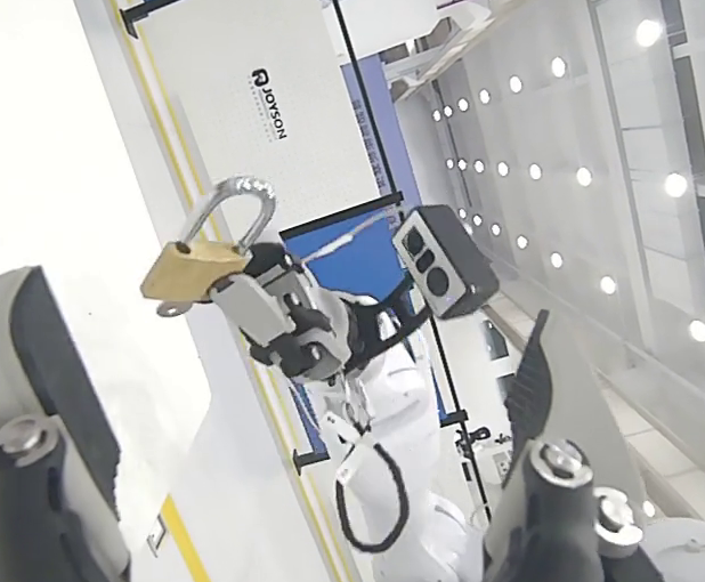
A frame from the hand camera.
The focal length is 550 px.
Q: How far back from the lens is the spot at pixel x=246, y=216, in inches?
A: 131.6 inches.
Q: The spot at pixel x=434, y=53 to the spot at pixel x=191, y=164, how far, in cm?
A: 761.8 centimetres.
